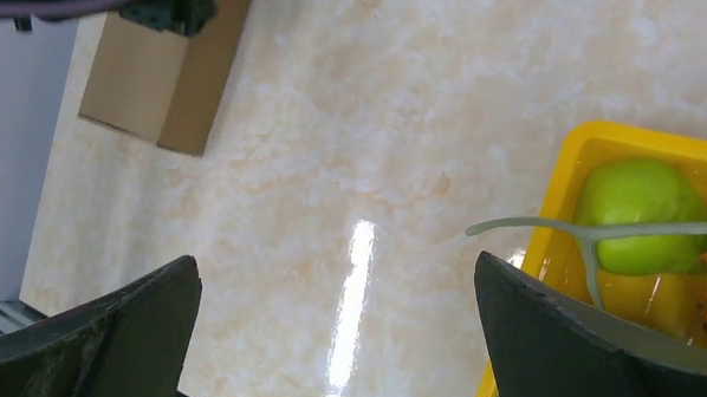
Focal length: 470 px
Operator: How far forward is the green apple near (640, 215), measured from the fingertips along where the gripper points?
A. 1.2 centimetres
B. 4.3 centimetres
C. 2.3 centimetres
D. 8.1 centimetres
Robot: D. 8.1 centimetres
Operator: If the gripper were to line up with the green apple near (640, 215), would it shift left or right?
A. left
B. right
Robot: B. right
